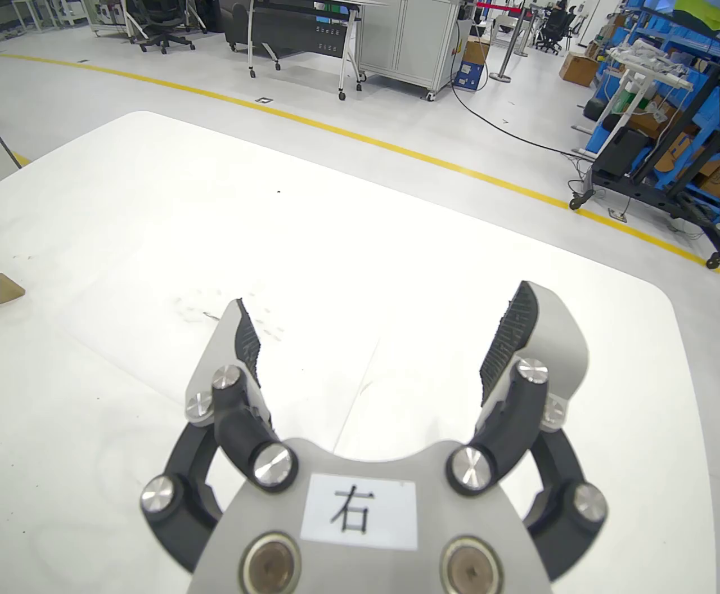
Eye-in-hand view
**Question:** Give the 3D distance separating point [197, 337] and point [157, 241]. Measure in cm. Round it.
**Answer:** Close to 16 cm.

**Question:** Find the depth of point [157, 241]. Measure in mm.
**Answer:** It's roughly 320 mm from the lens.

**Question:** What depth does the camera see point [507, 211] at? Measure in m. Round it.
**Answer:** Close to 1.58 m.

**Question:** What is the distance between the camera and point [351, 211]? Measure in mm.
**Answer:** 373 mm, roughly.

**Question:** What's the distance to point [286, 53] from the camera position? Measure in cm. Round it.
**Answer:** Approximately 319 cm.

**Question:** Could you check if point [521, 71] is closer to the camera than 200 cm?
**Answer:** No

